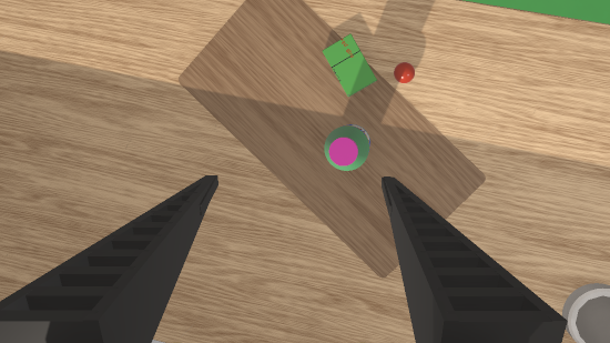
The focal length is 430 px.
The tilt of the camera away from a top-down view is 12 deg.
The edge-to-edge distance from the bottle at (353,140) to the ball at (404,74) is 0.078 meters.
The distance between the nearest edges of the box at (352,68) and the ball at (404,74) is 0.023 meters.
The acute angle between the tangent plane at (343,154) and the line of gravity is 90 deg.
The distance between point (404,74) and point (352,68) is 0.070 meters.
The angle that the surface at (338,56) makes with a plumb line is 90 deg.
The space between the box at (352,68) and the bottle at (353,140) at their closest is 0.038 meters.
